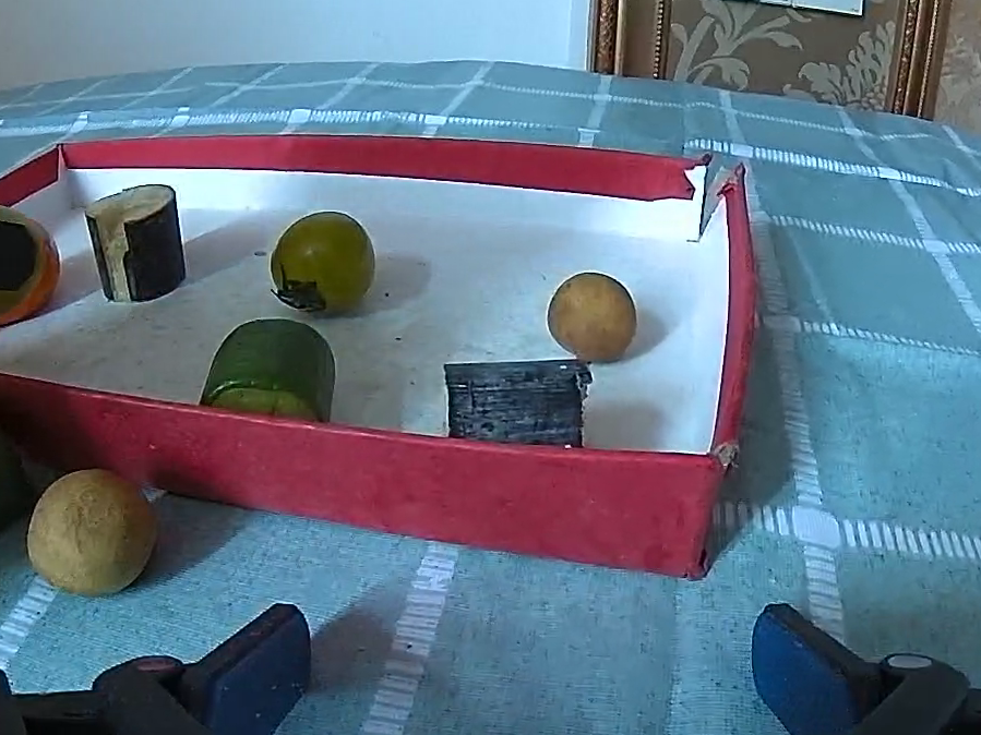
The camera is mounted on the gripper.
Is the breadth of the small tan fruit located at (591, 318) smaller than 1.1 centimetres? no
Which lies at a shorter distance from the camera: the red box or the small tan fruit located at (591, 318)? the red box
